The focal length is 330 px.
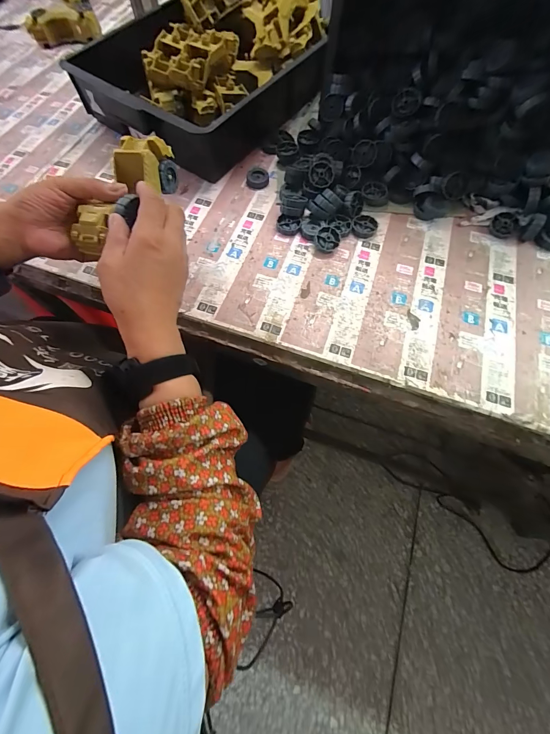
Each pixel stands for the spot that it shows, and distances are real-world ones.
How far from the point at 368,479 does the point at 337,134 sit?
91.5cm

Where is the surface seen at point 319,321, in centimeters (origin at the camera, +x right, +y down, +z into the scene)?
(6.0, -6.6, 44.5)

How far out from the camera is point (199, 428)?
0.922 feet

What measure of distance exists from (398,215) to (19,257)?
0.532 m

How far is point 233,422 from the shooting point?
30.7 cm

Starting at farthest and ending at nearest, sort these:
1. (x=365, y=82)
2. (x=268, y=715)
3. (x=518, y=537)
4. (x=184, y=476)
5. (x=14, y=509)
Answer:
1. (x=518, y=537)
2. (x=268, y=715)
3. (x=365, y=82)
4. (x=184, y=476)
5. (x=14, y=509)

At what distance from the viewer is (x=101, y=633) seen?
16.5cm

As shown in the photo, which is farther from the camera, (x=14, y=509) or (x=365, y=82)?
(x=365, y=82)

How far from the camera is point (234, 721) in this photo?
0.837m

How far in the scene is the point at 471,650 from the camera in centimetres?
89.9

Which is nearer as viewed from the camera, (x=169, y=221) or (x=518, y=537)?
(x=169, y=221)

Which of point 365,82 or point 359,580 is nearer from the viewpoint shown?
point 365,82

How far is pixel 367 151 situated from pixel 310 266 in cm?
22.4

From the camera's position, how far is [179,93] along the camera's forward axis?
0.561 m

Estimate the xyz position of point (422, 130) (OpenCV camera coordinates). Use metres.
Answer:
(0.221, -0.360, 0.470)

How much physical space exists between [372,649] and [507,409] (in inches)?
32.13

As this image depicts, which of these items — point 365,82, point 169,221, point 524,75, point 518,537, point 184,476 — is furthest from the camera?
point 518,537

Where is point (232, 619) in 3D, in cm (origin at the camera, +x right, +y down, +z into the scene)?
(-3.1, 17.4, 24.8)

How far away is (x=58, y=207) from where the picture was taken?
0.321m

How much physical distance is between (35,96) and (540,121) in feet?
3.182

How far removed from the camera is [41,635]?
14.8 cm

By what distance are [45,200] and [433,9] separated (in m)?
0.657

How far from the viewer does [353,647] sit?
2.958 ft
